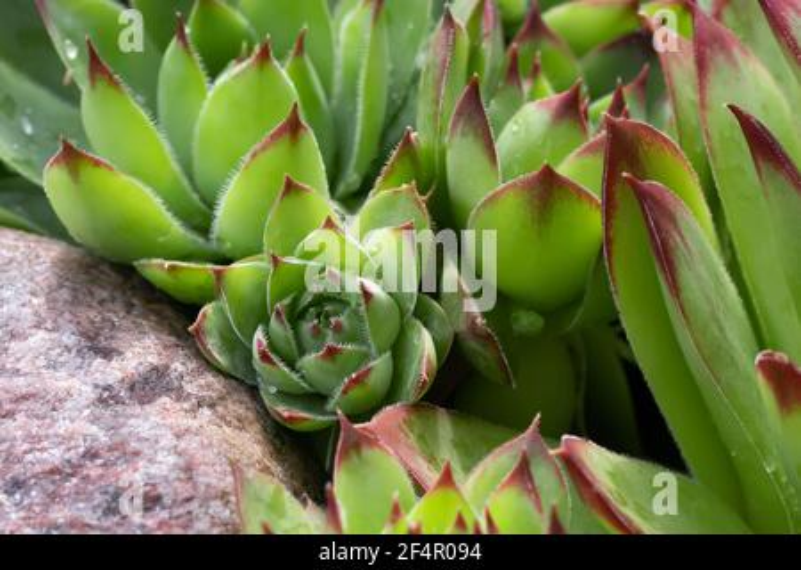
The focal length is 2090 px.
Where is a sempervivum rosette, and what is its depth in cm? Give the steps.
Location: (330, 310)
Endpoints: (246, 380), (428, 221)
Apparent size = sqrt((428 - 246)^2 + (380 - 221)^2) = 242 px
Physical size: about 2.7 cm
Distance from the camera = focal length * physical size / apparent size = 2090 * 2.7 / 242 = 23.3 cm
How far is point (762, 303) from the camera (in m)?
0.227
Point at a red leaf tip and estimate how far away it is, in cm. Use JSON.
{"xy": [98, 66], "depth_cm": 24.6}
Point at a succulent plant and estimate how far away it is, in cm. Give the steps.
Location: (476, 485)
Endpoints: (237, 478), (736, 513)
Apparent size = sqrt((736 - 237)^2 + (513 - 478)^2) = 500 px
Physical size: about 5.0 cm
Distance from the camera = focal length * physical size / apparent size = 2090 * 5.0 / 500 = 20.9 cm
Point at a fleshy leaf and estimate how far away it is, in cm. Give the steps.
Location: (650, 303)
Endpoints: (622, 122), (732, 503)
Apparent size = sqrt((732 - 622)^2 + (503 - 122)^2) = 397 px
Physical size: about 4.2 cm
Distance from the camera = focal length * physical size / apparent size = 2090 * 4.2 / 397 = 22.1 cm
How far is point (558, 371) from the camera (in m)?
0.253
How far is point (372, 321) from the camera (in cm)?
22.9
